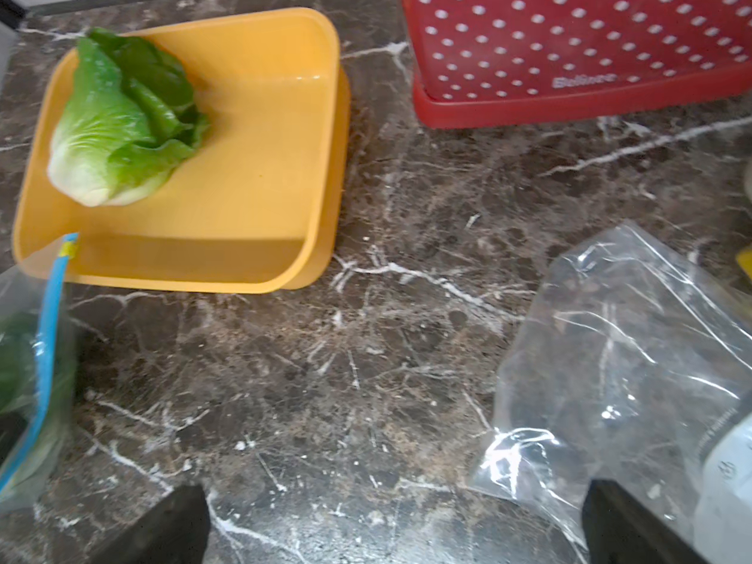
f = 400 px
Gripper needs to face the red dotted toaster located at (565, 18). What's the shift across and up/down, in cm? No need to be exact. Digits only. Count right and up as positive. 11, 11
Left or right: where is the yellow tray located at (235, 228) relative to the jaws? left
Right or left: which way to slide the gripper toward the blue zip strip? left
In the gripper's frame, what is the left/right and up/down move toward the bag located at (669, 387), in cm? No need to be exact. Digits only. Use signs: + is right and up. 20, -12
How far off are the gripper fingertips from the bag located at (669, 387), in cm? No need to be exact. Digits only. 29
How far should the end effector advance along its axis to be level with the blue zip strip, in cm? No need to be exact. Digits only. 26
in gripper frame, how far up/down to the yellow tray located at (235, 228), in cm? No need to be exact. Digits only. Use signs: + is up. -6
